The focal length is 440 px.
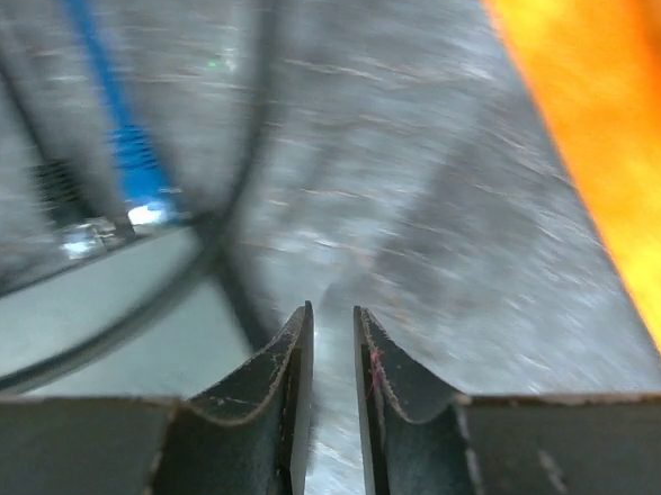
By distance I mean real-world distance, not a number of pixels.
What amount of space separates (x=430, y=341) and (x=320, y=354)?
4.3 centimetres

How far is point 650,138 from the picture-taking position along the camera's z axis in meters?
0.142

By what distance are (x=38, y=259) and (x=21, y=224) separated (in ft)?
0.046

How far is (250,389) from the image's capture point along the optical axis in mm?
80

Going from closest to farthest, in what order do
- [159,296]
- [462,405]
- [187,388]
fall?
[462,405], [159,296], [187,388]

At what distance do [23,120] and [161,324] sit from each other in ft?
0.279

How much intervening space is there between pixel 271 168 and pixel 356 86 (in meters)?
0.039

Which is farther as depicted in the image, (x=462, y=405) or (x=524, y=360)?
(x=524, y=360)

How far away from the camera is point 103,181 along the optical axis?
6.20 inches

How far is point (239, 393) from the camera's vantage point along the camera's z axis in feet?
0.259

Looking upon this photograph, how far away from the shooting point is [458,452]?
32 mm

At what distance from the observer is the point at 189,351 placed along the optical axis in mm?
160

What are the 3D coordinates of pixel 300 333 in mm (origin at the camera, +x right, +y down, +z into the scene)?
(-8, 23, 117)

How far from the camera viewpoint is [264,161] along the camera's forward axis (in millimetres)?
153

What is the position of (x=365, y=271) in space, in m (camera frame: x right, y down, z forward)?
(0.013, 0.009, 0.162)

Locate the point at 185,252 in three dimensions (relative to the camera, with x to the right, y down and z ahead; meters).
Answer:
(-0.046, 0.002, 0.141)

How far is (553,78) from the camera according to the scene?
13.9 centimetres

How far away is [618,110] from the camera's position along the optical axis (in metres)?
0.140

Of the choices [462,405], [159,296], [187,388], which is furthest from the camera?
[187,388]

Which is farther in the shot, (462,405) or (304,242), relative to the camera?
(304,242)

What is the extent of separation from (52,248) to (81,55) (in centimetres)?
7.0

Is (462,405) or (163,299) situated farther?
(163,299)

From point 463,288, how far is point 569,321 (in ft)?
0.141
